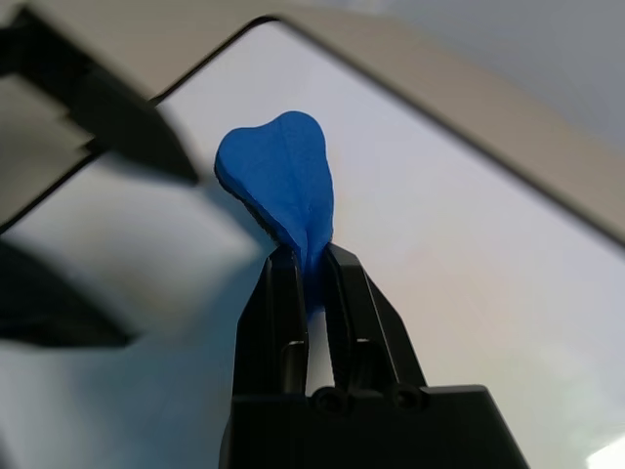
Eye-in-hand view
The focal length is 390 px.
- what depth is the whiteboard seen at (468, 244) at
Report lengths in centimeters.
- 19 centimeters.
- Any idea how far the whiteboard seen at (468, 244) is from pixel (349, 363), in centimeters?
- 13 centimeters.
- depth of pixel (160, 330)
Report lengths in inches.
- 7 inches.
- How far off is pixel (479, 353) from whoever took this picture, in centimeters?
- 17 centimeters.
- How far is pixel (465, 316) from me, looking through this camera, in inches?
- 7 inches.
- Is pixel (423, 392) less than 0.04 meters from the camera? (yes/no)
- No.
